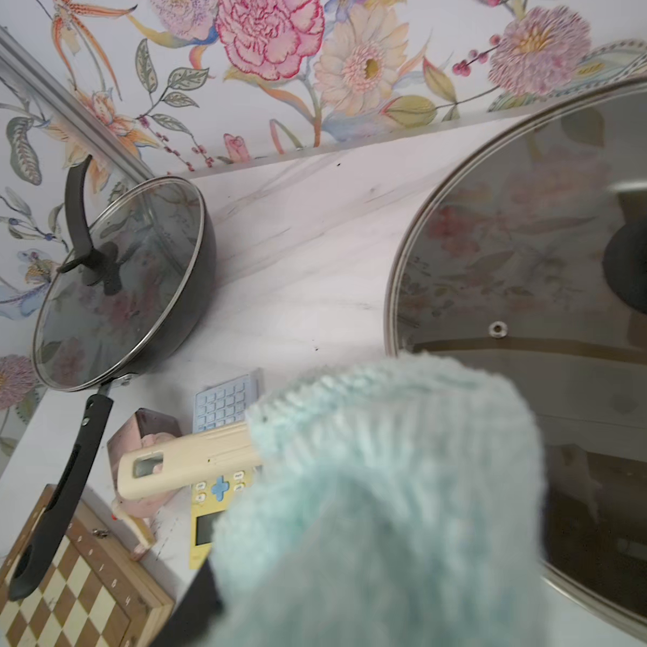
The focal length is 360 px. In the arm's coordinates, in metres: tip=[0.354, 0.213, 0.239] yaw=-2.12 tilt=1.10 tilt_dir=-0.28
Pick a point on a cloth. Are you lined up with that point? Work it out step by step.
Cloth: pixel (375, 544)
Where the gripper would land if lowered vertically: (451, 545)
Offset right in the picture ~ 0.023 m, ignoring height (the point only appears left of the landing spot because of the viewpoint)
Offset up in the picture ~ -0.006 m
Picture right, in the arm's axes = (cos(yaw), sin(yaw)) = (cos(-2.12), sin(-2.12)) = (-0.522, -0.853)
Picture up, in the arm's axes = (-sin(yaw), cos(yaw)) = (0.853, -0.522)
Move = offset right * picture right + offset up * picture up = 0.023 * (-0.522, -0.853) + (-0.006) * (0.853, -0.522) = (-0.017, -0.016) m
Target = tip + move = (0.354, 0.213) + (-0.017, -0.016) = (0.337, 0.197) m
Length of the move = sqrt((-0.017)**2 + (-0.016)**2) = 0.023 m
Lined up (within 0.02 m)? 0.023 >= 0.02, so no
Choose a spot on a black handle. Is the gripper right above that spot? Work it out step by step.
Black handle: pixel (34, 562)
Where the gripper would land if lowered vertically: (451, 545)
Offset right in the picture ~ -0.297 m
Offset up in the picture ~ -0.013 m
Picture right, in the arm's axes = (cos(yaw), sin(yaw)) = (cos(-2.12), sin(-2.12)) = (-0.522, -0.853)
Picture up, in the arm's axes = (-sin(yaw), cos(yaw)) = (0.853, -0.522)
Move = offset right * picture right + offset up * picture up = -0.297 * (-0.522, -0.853) + (-0.013) * (0.853, -0.522) = (0.144, 0.260) m
Target = tip + move = (0.354, 0.213) + (0.144, 0.260) = (0.498, 0.473) m
Length of the move = sqrt(0.144**2 + 0.260**2) = 0.297 m
Lined up (within 0.02 m)? 0.297 >= 0.02, so no
